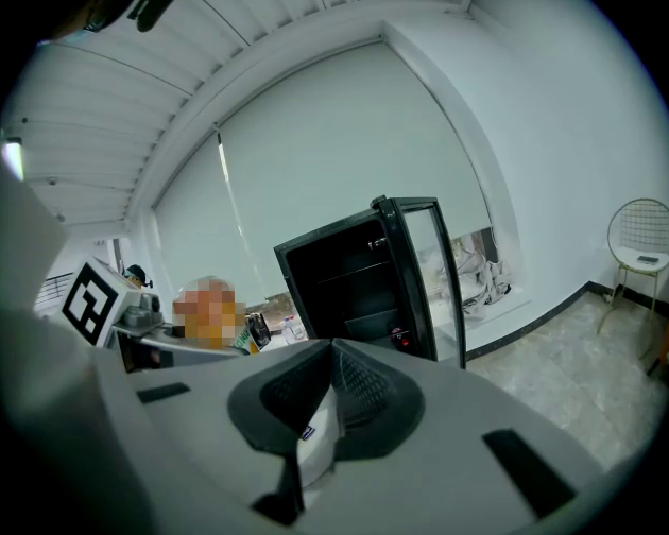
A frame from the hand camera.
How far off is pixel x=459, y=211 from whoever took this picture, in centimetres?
About 83.6 cm from the camera.
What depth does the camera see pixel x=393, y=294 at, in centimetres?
About 78.4 cm.
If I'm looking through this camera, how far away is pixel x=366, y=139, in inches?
It's roughly 35.0 in from the lens.
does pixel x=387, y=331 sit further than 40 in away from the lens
Nope.
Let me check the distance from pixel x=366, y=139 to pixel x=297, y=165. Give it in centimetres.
Somewhere around 51.7 cm.
